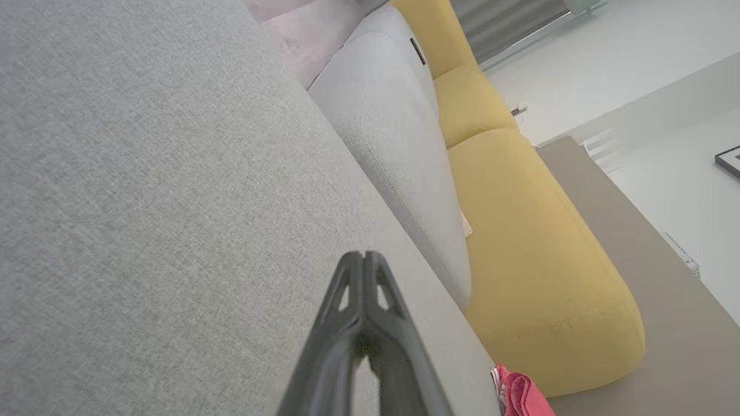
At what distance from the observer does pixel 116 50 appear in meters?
0.19

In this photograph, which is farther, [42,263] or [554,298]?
[554,298]

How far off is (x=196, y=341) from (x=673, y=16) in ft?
10.30

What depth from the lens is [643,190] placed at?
5.474ft

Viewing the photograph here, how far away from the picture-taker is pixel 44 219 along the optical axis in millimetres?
130

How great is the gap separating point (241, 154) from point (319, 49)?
1.72 metres

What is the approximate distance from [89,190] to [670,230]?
1.84 metres

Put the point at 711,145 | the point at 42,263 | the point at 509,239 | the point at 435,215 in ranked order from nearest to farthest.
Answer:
the point at 42,263 < the point at 435,215 < the point at 509,239 < the point at 711,145

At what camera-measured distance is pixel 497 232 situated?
112.7cm

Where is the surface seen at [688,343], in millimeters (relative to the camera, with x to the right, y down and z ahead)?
(805, 340, 888)

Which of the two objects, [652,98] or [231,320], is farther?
[652,98]

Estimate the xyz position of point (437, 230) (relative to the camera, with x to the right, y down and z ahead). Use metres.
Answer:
(0.147, 0.049, 0.807)

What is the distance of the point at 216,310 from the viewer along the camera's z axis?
177mm

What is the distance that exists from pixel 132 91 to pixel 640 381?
1.17m

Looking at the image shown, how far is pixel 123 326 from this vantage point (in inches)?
5.46

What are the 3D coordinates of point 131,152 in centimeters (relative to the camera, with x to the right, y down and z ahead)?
(-11.6, -2.7, 17.4)

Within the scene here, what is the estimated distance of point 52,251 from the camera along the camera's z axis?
5.07 inches

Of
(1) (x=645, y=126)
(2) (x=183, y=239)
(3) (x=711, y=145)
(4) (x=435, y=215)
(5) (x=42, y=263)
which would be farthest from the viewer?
(1) (x=645, y=126)

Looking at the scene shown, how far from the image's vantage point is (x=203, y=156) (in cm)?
21.3

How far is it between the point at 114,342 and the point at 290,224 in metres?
0.14

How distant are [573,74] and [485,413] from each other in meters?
2.52

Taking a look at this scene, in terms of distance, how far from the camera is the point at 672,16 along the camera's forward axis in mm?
2278
